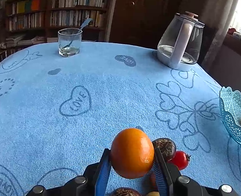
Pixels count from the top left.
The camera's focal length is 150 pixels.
At what distance from the camera does the spot at (48, 14) appear? Tell me briefly. -> It's roughly 5 feet from the lens.
quick q: the spot at (27, 30) under 4 feet from the cam? True or false? -> False.
Which is nearer to us in this shot, the spot at (193, 5) or the orange at (132, 153)? Tell me briefly. -> Closer: the orange at (132, 153)
How far away from the viewer does the spot at (210, 5) sit? Tell me briefly. -> Maybe 3 feet.
In three-dimensional space, how far apart are the spot at (157, 5) and the spot at (193, 5)? Tell me briefly. -> Around 2 feet, point to point.
